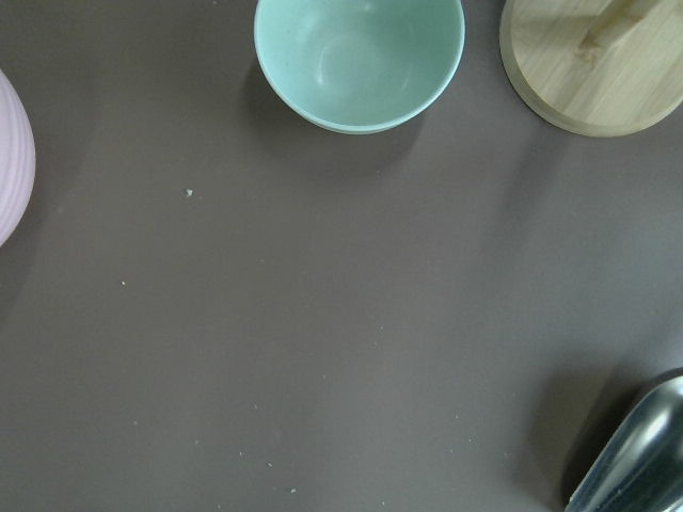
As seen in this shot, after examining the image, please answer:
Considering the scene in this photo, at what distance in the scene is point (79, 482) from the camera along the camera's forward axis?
35.9 centimetres

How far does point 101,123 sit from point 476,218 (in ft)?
0.96

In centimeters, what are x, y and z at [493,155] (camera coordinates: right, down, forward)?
(11.3, -7.5, 37.0)

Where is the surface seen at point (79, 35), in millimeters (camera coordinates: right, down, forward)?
(-206, -171, 384)

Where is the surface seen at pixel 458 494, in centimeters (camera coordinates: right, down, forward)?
(8.2, 17.1, 35.2)

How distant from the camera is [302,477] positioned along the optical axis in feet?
1.17

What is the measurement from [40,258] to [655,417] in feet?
1.48

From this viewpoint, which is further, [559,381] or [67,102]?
[67,102]

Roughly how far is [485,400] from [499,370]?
24 mm

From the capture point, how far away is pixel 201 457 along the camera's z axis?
358mm

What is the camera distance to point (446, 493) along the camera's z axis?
352 mm

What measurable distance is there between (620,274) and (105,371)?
38.5 centimetres

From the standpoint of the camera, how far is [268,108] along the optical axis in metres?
0.38

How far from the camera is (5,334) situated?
14.50 inches

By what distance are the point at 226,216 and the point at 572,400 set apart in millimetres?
285

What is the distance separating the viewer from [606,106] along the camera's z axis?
1.183 feet

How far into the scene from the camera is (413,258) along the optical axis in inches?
14.39

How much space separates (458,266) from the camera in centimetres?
36.4

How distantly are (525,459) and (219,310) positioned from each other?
0.805 feet

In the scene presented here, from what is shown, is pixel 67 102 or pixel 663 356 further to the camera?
pixel 67 102
